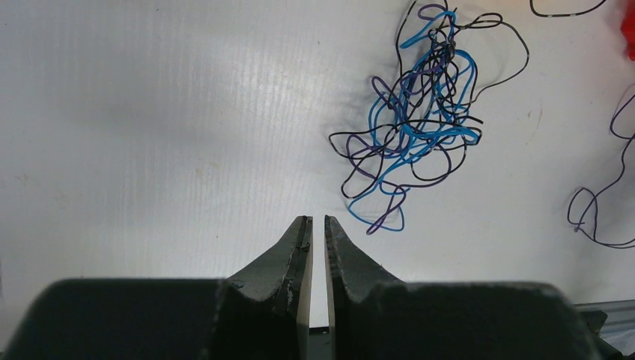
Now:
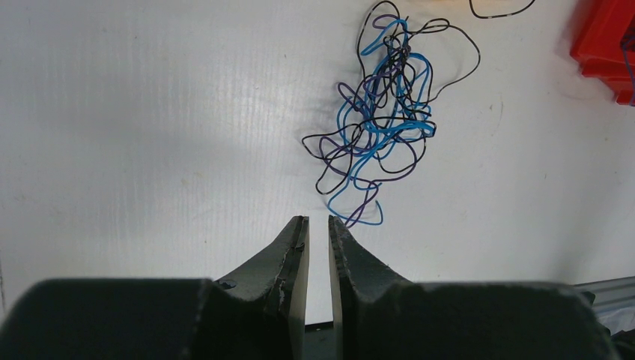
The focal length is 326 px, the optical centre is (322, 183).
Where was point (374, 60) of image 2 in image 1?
[414, 54]
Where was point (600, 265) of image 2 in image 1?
[617, 286]
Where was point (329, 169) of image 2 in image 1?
[356, 170]
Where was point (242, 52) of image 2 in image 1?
[272, 34]
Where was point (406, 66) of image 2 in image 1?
[450, 64]
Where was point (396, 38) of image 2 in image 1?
[442, 32]
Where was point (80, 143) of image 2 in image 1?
[89, 123]
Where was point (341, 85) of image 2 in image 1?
[375, 79]
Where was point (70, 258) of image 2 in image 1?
[73, 245]
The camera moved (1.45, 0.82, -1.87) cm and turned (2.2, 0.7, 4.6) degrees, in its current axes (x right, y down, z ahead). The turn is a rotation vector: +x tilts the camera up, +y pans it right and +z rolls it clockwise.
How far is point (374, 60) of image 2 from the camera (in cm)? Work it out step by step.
Same point in image 1: (414, 54)
Lens distortion: small
With the camera's turn undone = (414, 54) rotated by (-2.2, -0.7, -4.6) degrees = (398, 62)
Parallax in x = 398 - 374 = 24 px
Pixels from centre = 398 - 322 = 76 px
Depth = (focal length * move right - pixels from centre * move ahead) / parallax = (326 * 1.45 - 76 * (-1.87)) / 24 = (472.7 - (-142.12)) / 24 = 614.82 / 24 = 25.6 cm
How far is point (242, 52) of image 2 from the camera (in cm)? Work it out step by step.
Same point in image 1: (272, 34)
Lens distortion: small
With the camera's turn undone = (272, 34) rotated by (-2.2, -0.7, -4.6) degrees = (258, 53)
Parallax in x = 258 - 242 = 16 px
Pixels from centre = 258 - 322 = -64 px
Depth = (focal length * move right - pixels from centre * move ahead) / parallax = (326 * 1.45 - (-64) * (-1.87)) / 16 = (472.7 - 119.68) / 16 = 353.02 / 16 = 22.1 cm
